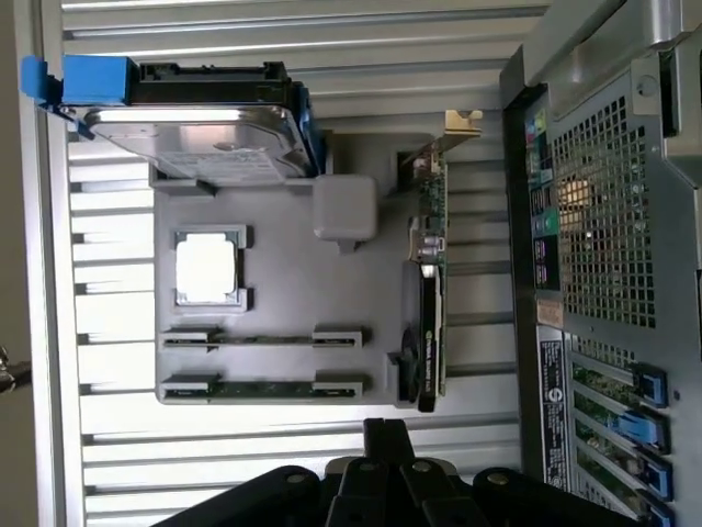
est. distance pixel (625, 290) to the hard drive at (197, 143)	228 millimeters
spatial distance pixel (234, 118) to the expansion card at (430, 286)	143 millimeters
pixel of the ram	(264, 385)
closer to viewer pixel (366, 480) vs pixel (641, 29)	Pixel (366, 480)
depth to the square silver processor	318 millimeters
